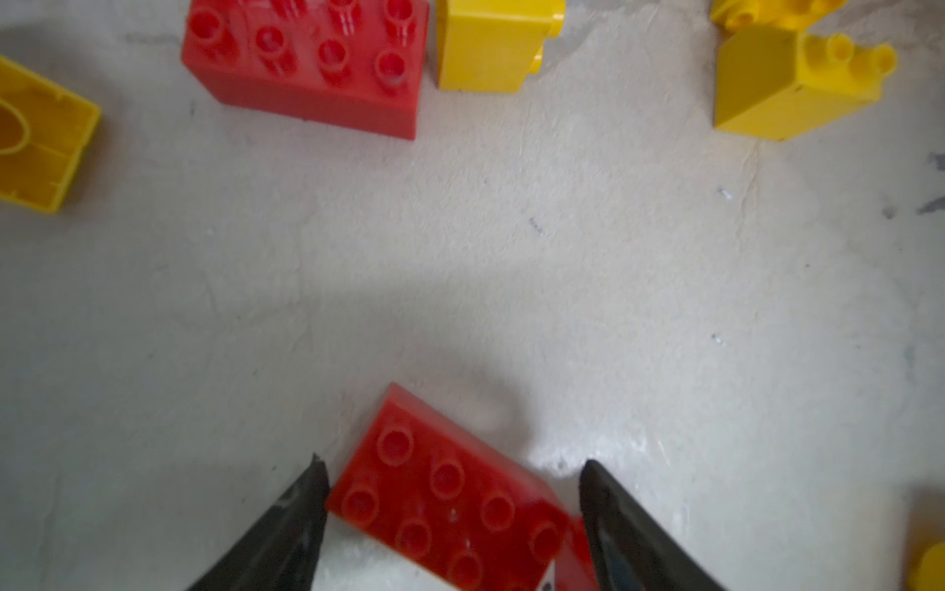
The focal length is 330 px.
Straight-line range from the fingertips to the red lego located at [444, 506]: 0.9 centimetres.
